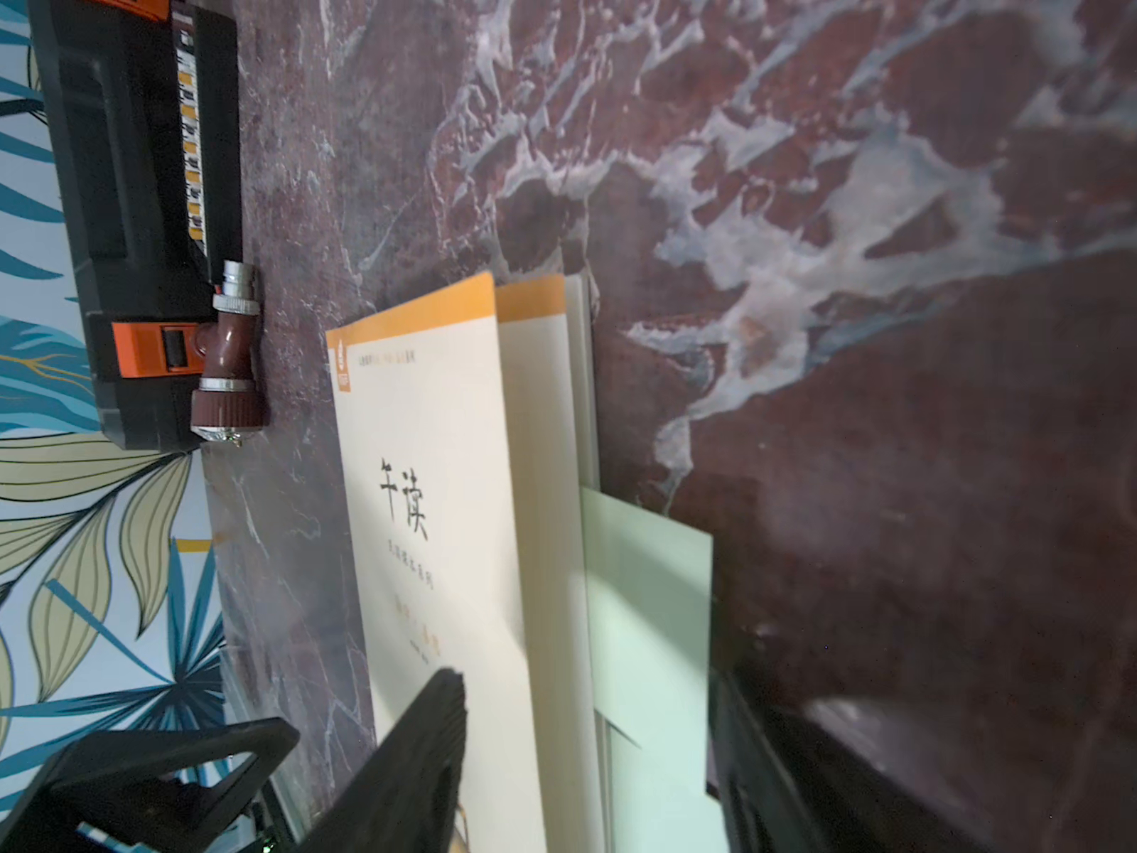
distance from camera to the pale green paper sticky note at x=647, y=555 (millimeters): 105
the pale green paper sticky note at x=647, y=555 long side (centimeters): 5.7
